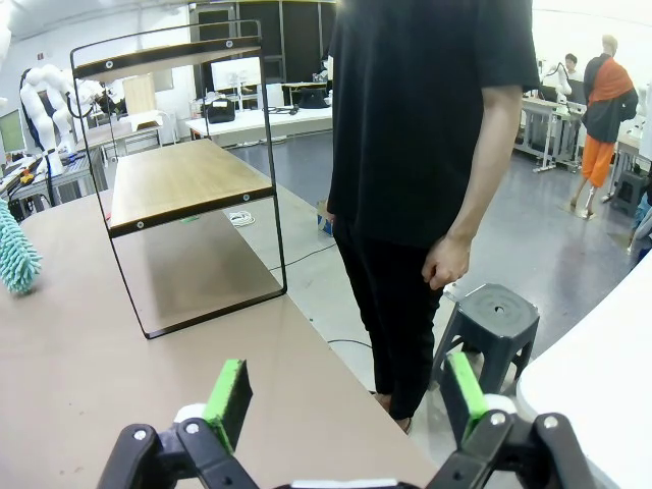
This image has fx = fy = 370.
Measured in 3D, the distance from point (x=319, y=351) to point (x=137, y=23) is 618.7cm.
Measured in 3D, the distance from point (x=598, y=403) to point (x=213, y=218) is 75.9cm.
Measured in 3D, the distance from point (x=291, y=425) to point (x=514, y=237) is 235.5cm.
